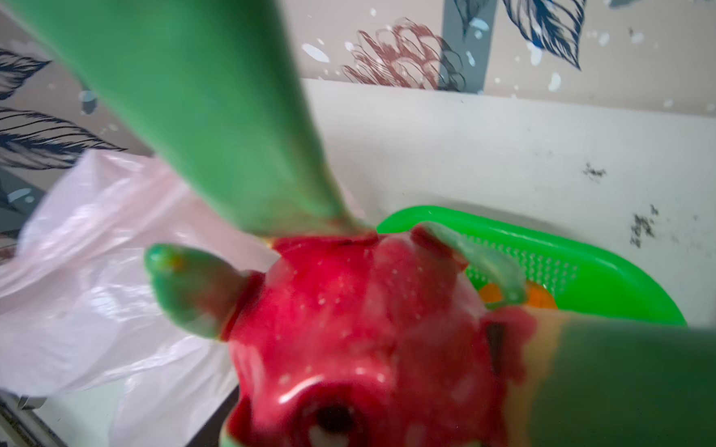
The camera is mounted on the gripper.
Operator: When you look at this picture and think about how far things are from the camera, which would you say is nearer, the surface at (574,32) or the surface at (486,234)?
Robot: The surface at (486,234), it seems.
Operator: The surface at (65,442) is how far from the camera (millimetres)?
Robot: The depth is 348 mm.
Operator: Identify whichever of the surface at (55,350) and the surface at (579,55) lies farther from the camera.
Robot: My answer is the surface at (579,55).
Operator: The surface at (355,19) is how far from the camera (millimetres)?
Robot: The camera is 527 mm from the surface at (355,19).
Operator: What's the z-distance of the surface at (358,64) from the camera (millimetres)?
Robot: Looks like 596 mm.
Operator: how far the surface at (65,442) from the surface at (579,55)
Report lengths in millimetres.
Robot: approx 885 mm
